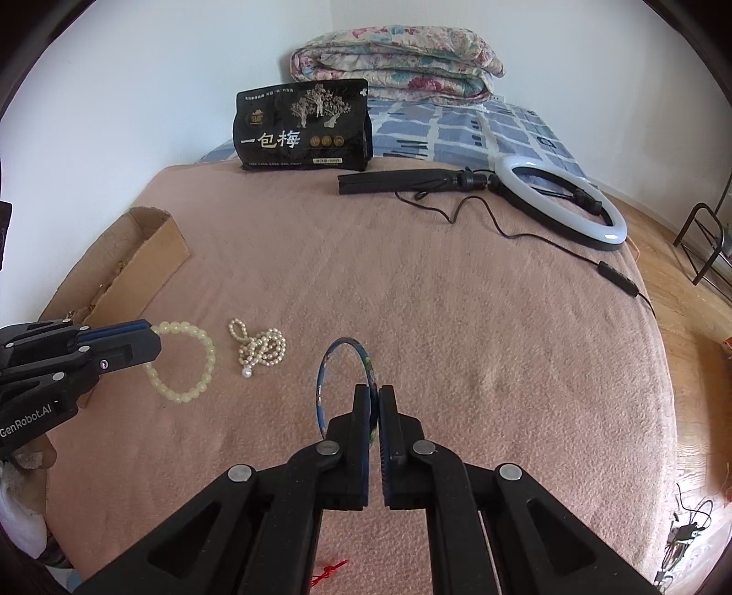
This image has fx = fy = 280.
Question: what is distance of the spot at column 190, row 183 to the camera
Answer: 43.0 cm

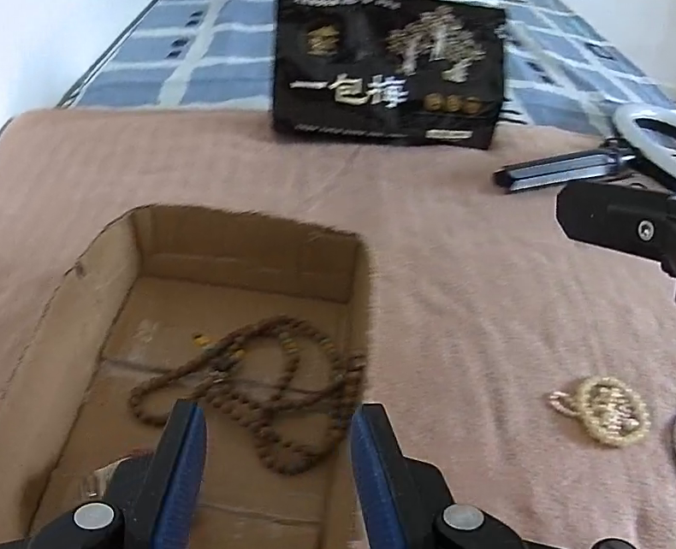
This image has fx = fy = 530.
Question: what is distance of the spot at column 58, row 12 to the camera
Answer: 56.8 cm

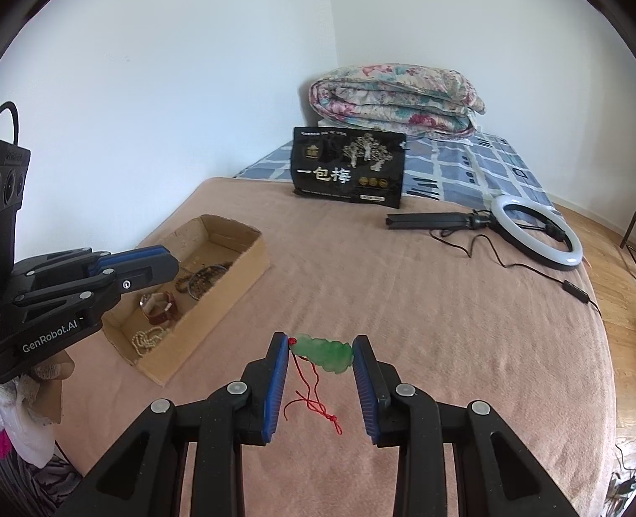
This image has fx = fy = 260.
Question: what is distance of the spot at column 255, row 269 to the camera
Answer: 36.7 cm

